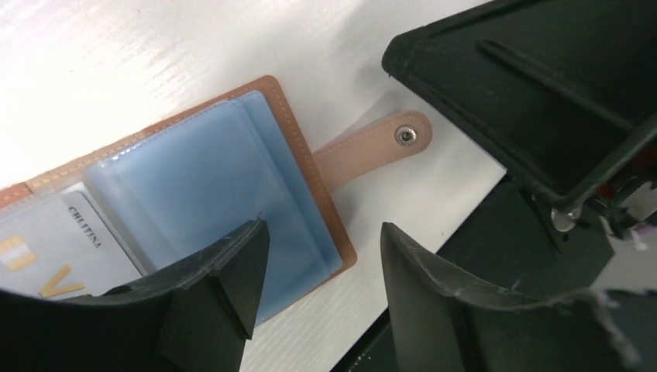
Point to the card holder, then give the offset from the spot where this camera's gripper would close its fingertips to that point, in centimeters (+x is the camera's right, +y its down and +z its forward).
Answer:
(232, 178), offset (-3.8, -2.1, -0.7)

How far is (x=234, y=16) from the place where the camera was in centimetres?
13.8

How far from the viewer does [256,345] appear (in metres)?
0.169

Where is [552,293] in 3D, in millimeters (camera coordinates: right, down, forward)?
(167, 79, 254)

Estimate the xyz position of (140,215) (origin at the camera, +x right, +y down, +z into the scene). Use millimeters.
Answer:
(-77, 10, 133)

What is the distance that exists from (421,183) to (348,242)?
55 millimetres

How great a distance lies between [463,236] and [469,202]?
0.022 m

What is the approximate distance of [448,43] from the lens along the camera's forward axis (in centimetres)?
11.0

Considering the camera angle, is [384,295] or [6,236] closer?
[6,236]

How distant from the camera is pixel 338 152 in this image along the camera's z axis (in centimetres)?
16.4

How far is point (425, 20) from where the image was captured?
0.173 metres

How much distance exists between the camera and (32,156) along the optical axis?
0.121 m

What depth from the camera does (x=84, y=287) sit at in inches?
5.11

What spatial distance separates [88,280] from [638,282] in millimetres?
411

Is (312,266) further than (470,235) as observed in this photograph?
No

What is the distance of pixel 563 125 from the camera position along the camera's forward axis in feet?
0.307

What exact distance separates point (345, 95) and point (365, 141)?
0.024 m

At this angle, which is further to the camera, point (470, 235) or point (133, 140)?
point (470, 235)
